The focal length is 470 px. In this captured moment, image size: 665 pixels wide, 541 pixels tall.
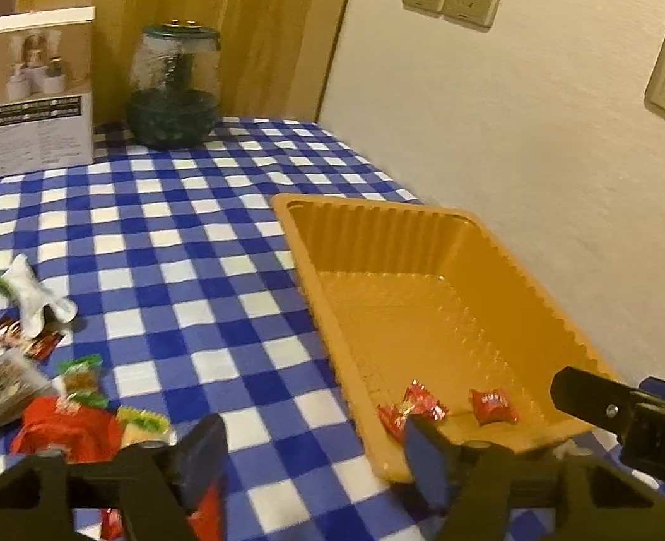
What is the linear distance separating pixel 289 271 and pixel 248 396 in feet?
0.496

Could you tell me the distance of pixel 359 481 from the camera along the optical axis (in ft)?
0.848

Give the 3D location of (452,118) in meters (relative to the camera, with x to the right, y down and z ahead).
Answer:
(0.151, -0.192, 0.560)

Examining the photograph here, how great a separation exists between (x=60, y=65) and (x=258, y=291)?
345 mm

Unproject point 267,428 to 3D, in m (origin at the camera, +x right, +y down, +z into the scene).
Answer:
(-0.040, 0.097, 0.276)

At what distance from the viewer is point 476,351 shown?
38.7 cm

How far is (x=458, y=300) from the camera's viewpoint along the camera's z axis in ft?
1.461

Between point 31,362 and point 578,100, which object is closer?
point 31,362

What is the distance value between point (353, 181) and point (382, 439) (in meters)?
0.459

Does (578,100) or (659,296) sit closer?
(659,296)

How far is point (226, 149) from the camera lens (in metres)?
0.623

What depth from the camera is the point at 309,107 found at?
0.791 m

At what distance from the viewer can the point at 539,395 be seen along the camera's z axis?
0.344m

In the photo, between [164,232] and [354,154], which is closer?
[164,232]

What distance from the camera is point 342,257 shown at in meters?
0.430

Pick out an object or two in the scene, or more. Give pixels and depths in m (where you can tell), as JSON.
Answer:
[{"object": "white wrapper", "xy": [33, 294], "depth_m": 0.292}, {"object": "glass jar", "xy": [175, 89]}, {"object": "orange plastic tray", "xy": [431, 250], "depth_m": 0.458}, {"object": "red packet", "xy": [68, 433], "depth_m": 0.211}, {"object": "white carton", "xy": [40, 89], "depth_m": 0.424}]

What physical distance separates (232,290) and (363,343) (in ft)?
0.380

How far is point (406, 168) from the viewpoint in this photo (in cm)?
64.2
